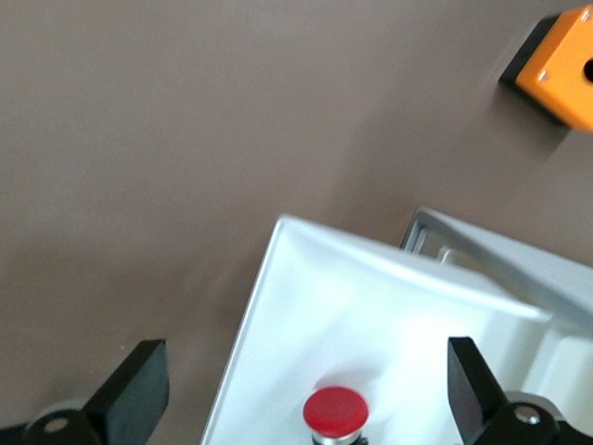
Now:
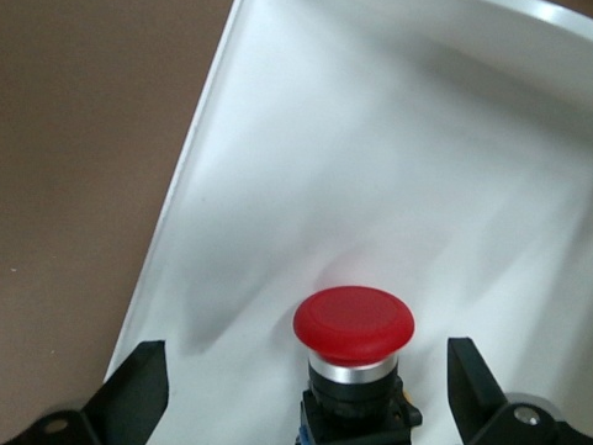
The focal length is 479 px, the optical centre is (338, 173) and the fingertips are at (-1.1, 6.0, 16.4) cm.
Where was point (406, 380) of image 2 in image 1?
[371, 440]
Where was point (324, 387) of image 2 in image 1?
out of view
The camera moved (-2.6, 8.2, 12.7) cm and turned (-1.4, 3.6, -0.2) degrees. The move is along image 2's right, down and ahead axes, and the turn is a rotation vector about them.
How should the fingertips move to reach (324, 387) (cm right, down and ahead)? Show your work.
Same point in image 1: out of view, so can't triangulate
Depth by eye ≈ 15.3 cm
Right of the camera = (x - centre x) · depth / focal length = (324 - 338) · 15.3 / 479 = -0.4 cm
Down from the camera = (y - centre y) · depth / focal length = (387 - 173) · 15.3 / 479 = 6.8 cm
Offset = (right, down, depth) - fingertips = (-0.4, 6.8, 15.3) - (-1.1, 6.0, 16.4) = (0.7, 0.8, -1.1) cm
Between the fingers? yes
